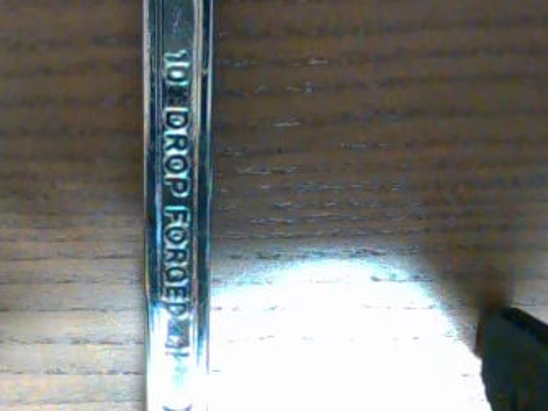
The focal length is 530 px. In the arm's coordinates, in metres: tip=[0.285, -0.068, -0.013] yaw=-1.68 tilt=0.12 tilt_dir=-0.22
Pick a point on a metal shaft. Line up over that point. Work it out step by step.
Metal shaft: pixel (184, 341)
Going straight down, the gripper lands at: (221, 334)
Offset right in the picture ≈ -0.006 m
Offset up in the picture ≈ 0.003 m
Picture right, in the arm's axes = (cos(yaw), sin(yaw)) = (cos(-1.68), sin(-1.68)) = (-0.109, -0.994)
Picture up, in the arm's axes = (-sin(yaw), cos(yaw)) = (0.994, -0.109)
Move = offset right × picture right + offset up × picture up = -0.006 × (-0.109, -0.994) + 0.003 × (0.994, -0.109) = (0.004, 0.006) m
New position = tip + move = (0.285, -0.068) + (0.004, 0.006) = (0.289, -0.062) m
Distance to move = √(0.004² + 0.006²) = 0.007 m
Lined up already (within 0.02 m)? 0.007 < 0.02, so yes
